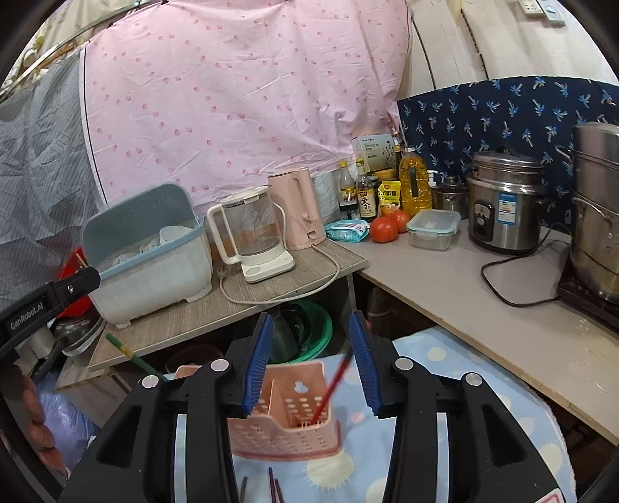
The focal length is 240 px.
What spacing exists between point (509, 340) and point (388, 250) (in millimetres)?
442

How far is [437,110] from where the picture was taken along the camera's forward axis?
742 millimetres

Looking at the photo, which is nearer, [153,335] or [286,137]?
[153,335]

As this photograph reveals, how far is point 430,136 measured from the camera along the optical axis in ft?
2.82

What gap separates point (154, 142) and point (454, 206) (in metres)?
1.05

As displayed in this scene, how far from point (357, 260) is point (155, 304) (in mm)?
547

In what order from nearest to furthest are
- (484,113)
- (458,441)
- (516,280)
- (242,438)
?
(458,441) < (242,438) < (516,280) < (484,113)

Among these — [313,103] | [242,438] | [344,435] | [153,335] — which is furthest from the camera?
[313,103]

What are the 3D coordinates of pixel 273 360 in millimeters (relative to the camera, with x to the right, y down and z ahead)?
(-127, 331, 745)

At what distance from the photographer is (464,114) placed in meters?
0.65

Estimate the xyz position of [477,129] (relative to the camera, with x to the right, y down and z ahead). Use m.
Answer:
(0.613, -0.483, 0.627)

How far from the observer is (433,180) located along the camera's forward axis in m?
0.88

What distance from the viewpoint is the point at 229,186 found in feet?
2.50

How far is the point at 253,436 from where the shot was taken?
21.1cm

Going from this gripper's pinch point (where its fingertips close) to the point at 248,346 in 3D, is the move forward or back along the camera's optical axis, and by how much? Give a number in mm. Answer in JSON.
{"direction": "back", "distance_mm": 39}

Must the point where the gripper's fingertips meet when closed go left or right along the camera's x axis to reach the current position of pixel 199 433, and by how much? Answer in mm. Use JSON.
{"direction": "left", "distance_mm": 30}

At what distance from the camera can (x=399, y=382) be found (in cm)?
7.0

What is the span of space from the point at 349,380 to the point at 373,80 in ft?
3.53

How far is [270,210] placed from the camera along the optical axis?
2.086 ft

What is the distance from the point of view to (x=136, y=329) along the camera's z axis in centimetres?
49.6

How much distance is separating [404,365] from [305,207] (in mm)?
646

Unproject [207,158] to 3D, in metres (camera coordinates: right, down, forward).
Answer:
(-0.347, -0.341, 0.696)

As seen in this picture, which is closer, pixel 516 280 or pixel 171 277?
pixel 516 280

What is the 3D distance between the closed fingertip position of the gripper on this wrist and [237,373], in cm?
6.1

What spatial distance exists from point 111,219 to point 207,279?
1.246 feet

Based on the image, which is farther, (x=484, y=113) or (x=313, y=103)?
(x=313, y=103)

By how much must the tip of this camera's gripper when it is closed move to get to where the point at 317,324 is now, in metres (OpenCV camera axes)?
(0.019, 0.175, 0.652)
